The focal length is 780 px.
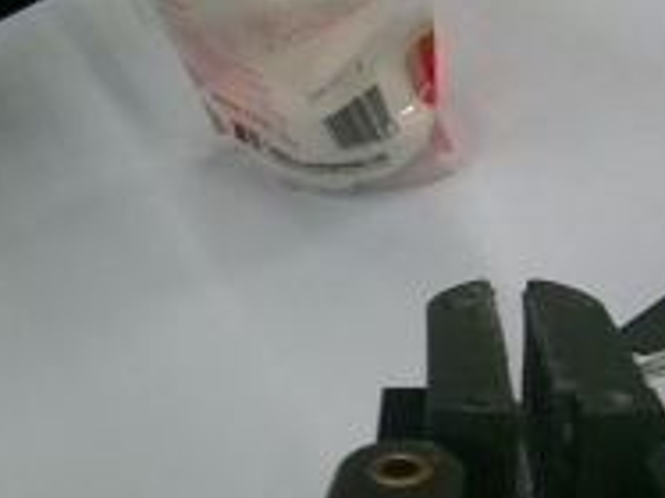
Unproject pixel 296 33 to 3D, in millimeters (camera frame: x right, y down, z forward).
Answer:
(-10, -71, 266)

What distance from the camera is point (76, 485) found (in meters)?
0.287

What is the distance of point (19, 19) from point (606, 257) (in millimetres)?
379

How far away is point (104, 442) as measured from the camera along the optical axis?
29.4 centimetres

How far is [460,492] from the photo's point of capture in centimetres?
6.8

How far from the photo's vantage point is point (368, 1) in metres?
0.260

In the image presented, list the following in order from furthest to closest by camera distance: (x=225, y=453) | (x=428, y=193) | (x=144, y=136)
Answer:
(x=144, y=136) → (x=428, y=193) → (x=225, y=453)

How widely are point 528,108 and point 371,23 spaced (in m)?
0.097

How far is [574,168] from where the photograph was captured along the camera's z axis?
0.304m

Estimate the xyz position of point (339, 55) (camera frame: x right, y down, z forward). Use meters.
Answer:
(0.004, -0.065, 0.271)

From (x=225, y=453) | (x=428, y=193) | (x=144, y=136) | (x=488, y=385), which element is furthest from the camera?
(x=144, y=136)

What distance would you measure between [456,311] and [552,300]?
0.052 feet

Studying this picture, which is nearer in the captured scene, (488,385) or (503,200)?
(488,385)

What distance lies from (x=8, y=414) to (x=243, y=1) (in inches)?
7.13

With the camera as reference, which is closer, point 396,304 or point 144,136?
point 396,304

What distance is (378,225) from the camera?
317mm

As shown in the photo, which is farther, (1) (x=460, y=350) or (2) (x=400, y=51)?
(2) (x=400, y=51)

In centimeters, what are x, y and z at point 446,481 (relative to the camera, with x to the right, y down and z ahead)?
(1.0, 2.1, 6.9)

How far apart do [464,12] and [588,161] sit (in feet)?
0.390

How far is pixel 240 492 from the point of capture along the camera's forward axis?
264 mm

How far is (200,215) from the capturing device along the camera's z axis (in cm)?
35.0

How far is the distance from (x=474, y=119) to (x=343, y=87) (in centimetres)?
8.3

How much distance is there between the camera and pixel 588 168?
302 mm
